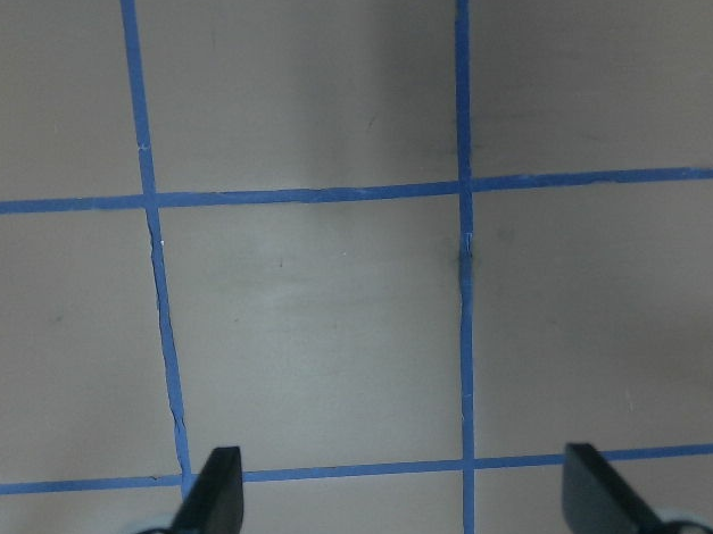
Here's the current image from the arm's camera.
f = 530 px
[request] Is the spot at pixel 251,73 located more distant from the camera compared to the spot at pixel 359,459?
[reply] No
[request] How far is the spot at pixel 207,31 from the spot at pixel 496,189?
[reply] 24.4cm
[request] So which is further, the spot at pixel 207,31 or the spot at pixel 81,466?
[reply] The spot at pixel 81,466
